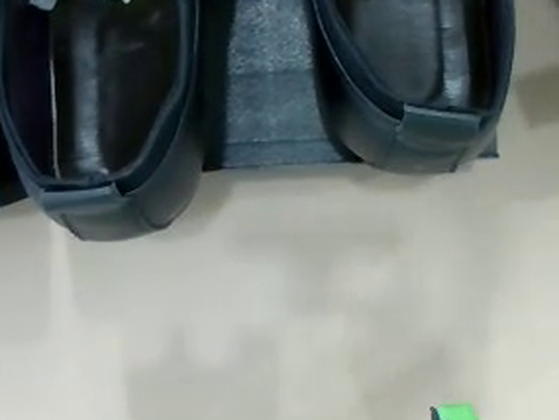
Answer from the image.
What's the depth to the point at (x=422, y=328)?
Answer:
Approximately 357 millimetres.
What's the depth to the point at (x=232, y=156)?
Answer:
Approximately 307 millimetres.
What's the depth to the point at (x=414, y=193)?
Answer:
Approximately 365 millimetres.
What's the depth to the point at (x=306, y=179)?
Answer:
Approximately 369 millimetres.
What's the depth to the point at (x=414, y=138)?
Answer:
Approximately 219 millimetres.
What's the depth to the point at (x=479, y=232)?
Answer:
Approximately 361 millimetres.
